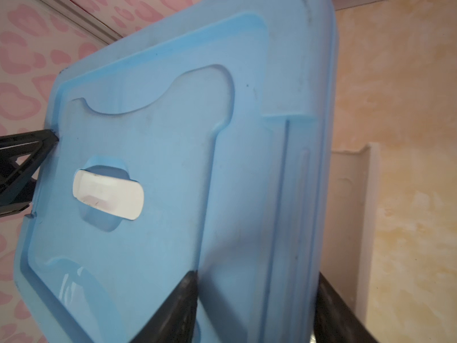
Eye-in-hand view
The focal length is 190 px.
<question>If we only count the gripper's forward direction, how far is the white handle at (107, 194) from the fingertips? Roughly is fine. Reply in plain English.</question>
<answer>In the pointing direction, the distance still to close between the jaws and the white handle at (107, 194) is 0.06 m.</answer>
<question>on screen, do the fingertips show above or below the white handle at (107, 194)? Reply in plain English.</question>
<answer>The fingertips appear below the white handle at (107, 194) in the image.</answer>
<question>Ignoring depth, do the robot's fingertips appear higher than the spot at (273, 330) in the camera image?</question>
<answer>Yes.</answer>
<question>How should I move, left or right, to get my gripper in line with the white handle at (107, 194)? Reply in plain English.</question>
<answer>With respect to the fingers, the white handle at (107, 194) is located on the left.</answer>
